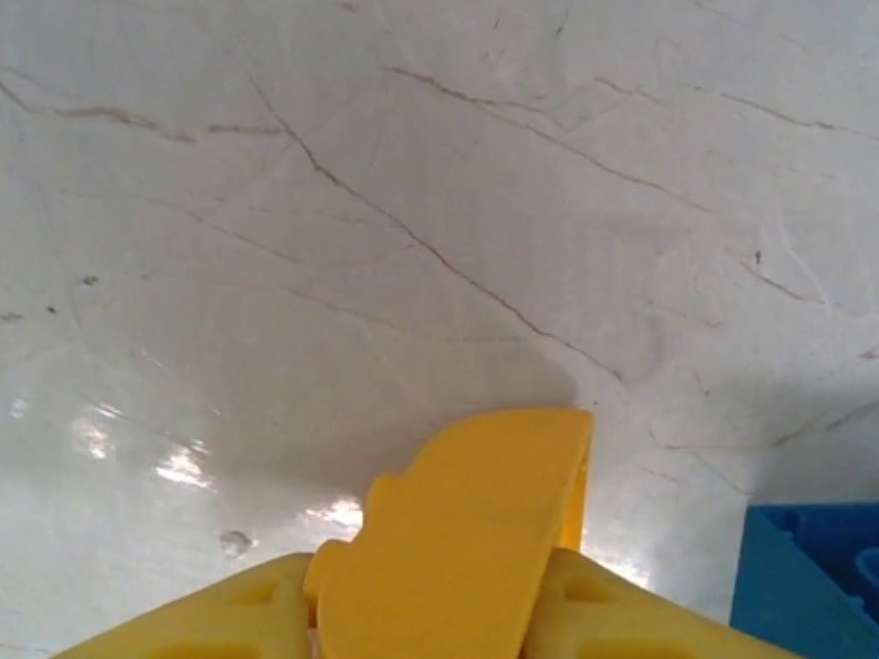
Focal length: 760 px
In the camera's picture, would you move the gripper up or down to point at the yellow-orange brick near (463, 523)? up
